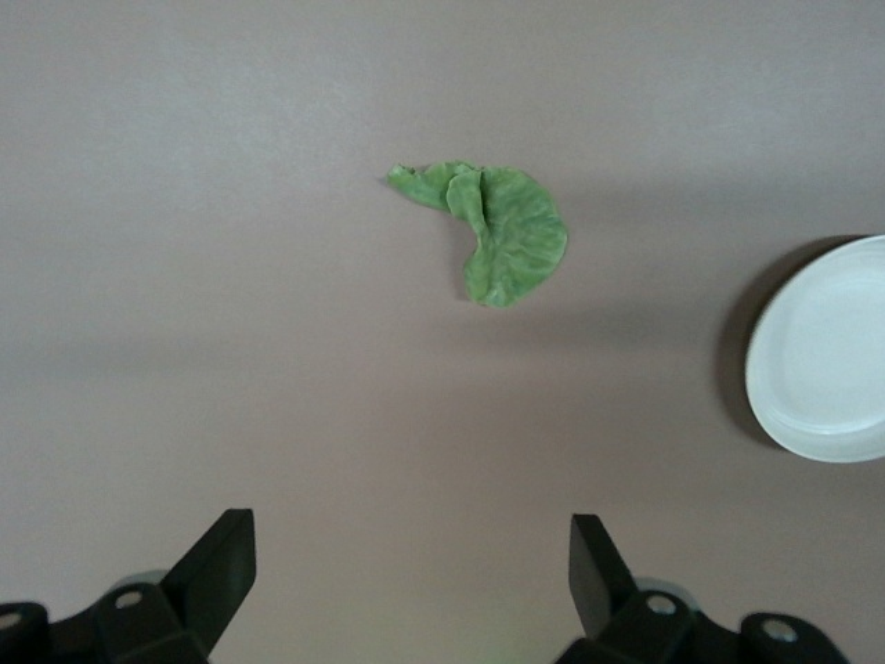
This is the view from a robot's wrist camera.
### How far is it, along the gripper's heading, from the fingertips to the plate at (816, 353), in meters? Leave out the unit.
0.289

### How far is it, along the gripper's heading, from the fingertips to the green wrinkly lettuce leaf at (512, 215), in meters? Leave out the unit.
0.265

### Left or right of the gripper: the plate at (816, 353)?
right

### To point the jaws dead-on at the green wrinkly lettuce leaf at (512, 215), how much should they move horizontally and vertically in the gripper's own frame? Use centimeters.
right: 6.1, then up: 13.5

